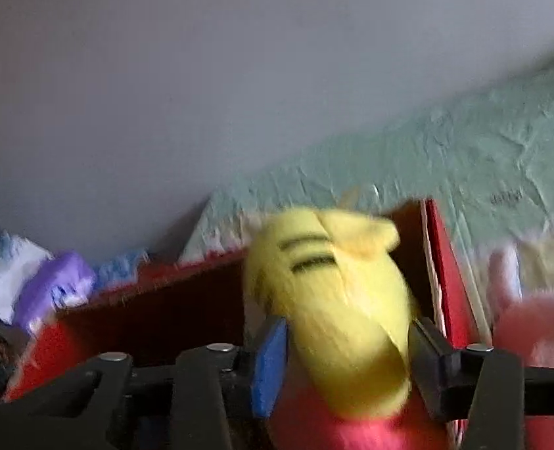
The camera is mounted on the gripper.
**Find the distance between point (111,77) and the camera. Measure in centimetres. Leave out the unit.**
65.2

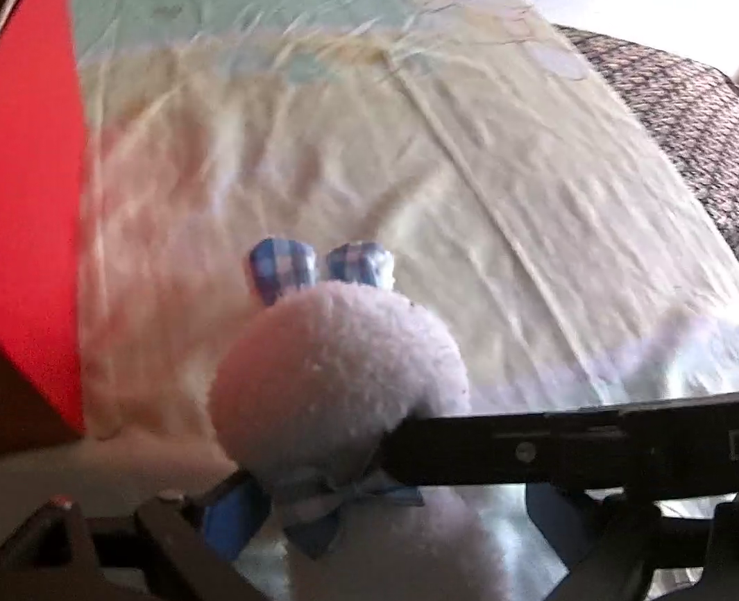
**Find the distance between point (203,260) and the camera. Measure in centimetres. Leave out the unit.**
23.2

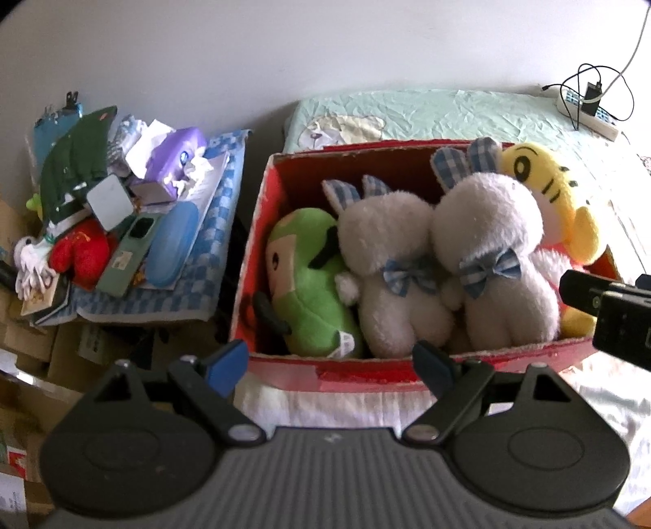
**Find the distance between point (394,303) and the camera. Measure in centimetres. Leave out the unit.**
19.7

